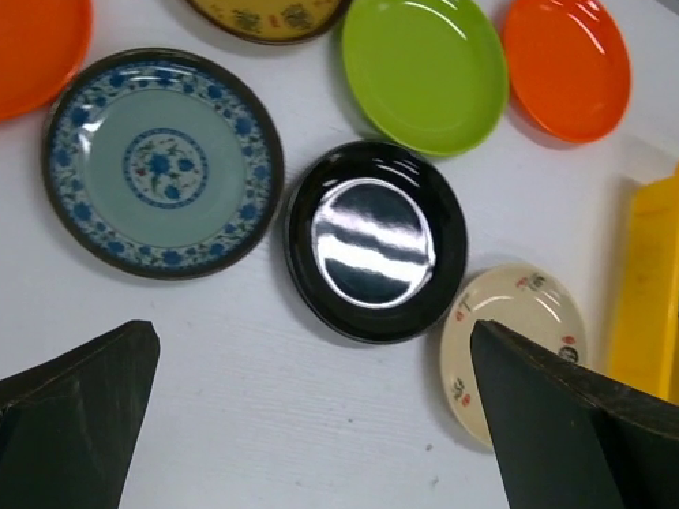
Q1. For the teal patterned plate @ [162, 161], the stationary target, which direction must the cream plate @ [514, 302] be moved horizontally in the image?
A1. Left

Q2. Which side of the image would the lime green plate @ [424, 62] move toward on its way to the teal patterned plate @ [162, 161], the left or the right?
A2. Left

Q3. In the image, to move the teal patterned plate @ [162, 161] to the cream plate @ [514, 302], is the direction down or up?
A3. Down

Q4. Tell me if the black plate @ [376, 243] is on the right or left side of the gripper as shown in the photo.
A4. Right

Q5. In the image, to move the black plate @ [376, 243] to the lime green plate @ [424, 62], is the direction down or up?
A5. Up

